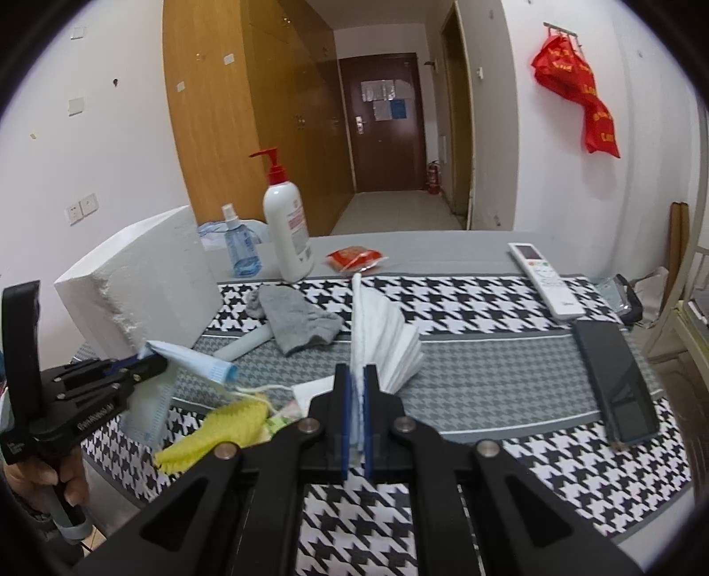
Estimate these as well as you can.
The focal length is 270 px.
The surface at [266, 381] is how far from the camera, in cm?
25.6 centimeters
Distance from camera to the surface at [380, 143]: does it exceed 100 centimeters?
yep
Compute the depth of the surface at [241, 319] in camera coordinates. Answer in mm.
347 millimeters
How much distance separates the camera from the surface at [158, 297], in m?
0.250 meters
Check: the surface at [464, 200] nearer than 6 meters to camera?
yep
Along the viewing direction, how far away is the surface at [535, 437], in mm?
165 millimeters
